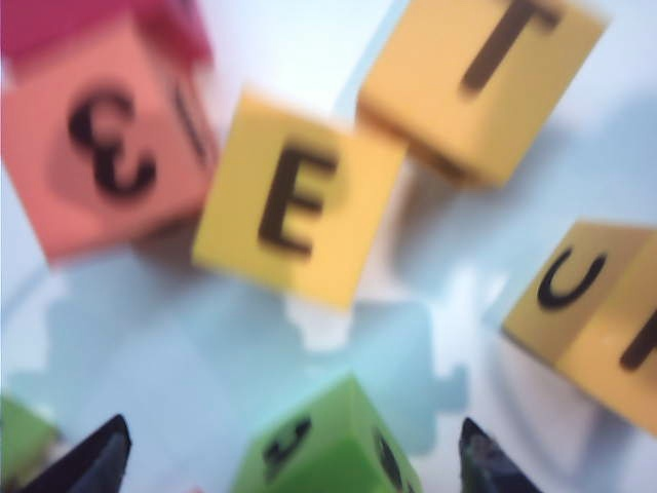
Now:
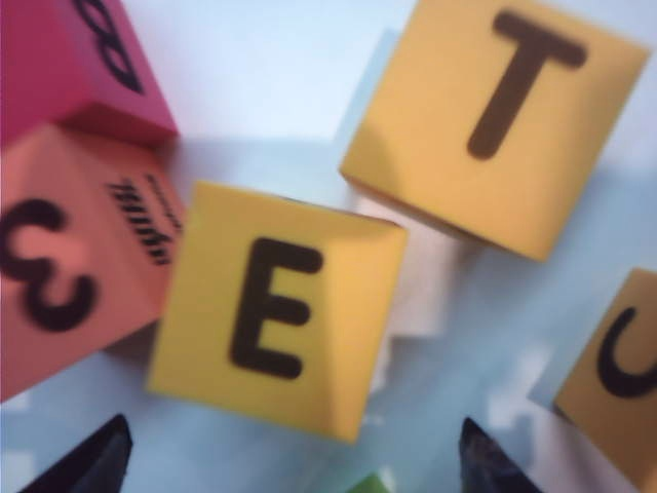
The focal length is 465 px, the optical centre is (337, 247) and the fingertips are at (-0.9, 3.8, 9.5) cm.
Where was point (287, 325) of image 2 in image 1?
[306, 210]
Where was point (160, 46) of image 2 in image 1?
out of view
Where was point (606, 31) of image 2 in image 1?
[574, 7]
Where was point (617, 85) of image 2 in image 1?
[577, 50]
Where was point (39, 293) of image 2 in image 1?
[107, 166]
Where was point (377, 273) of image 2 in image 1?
[379, 176]
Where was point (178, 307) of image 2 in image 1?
[221, 189]
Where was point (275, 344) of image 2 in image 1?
[295, 224]
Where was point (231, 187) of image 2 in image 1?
[271, 96]
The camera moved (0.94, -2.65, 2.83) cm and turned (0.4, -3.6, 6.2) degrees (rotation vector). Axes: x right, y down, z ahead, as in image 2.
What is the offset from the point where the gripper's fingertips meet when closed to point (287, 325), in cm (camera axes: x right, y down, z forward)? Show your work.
Same point in image 1: (306, 210)
Lens distortion: small
Without the rotation = (306, 210) rotated by (-0.4, 3.6, -6.2) degrees = (332, 215)
Parallax in y = 215 - 325 = -110 px
Pixels from centre = 215 - 247 = -32 px
Depth = (focal length * move down - pixels from centre * move ahead) / parallax = (465 * (-2.65) - (-32) * 2.83) / (-110) = (-1232.25 - (-90.56)) / (-110) = -1141.69 / (-110) = 10.4 cm
Right of the camera = (x - centre x) * depth / focal length = (287 - 337) * 10.4 / 465 = -1.1 cm
Down from the camera = (y - centre y) * depth / focal length = (325 - 247) * 10.4 / 465 = 1.7 cm
From the fingertips = (right, down, depth) - fingertips = (-1.1, 1.7, 10.4) - (-0.9, 3.8, 9.5) = (-0.2, -2.1, 0.9) cm
Would the fingertips close on that exact spot? no
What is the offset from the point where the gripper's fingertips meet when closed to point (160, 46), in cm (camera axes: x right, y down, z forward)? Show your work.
Same point in image 1: out of view, so can't triangulate
Estimated depth ≈ 15.3 cm
Right of the camera = (x - centre x) * depth / focal length = (160 - 337) * 15.3 / 465 = -5.8 cm
Down from the camera = (y - centre y) * depth / focal length = (46 - 247) * 15.3 / 465 = -6.6 cm
From the fingertips = (right, down, depth) - fingertips = (-5.8, -6.6, 15.3) - (-0.9, 3.8, 9.5) = (-4.9, -10.4, 5.8) cm
Would the fingertips close on that exact spot? no
